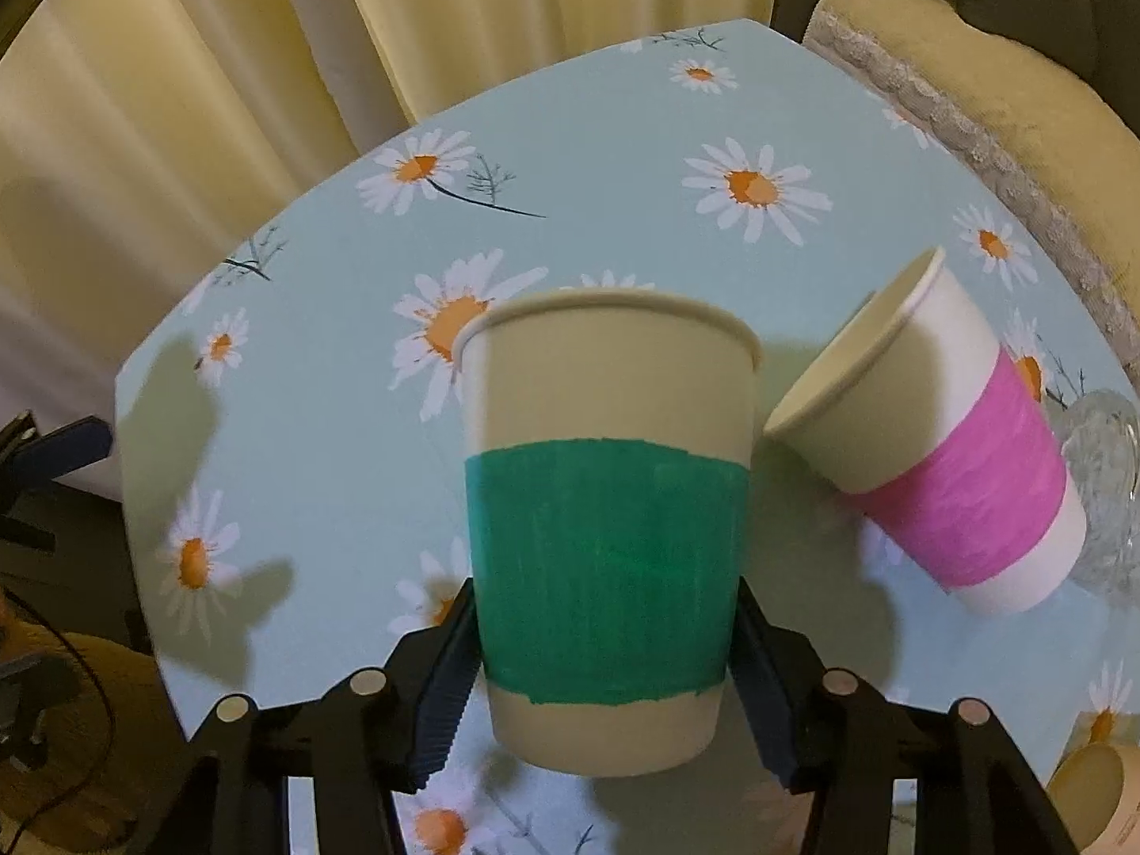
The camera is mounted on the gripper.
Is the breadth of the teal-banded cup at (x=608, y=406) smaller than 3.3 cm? no
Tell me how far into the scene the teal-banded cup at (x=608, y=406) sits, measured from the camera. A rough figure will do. The camera is 8 cm from the teal-banded cup at (x=608, y=406).
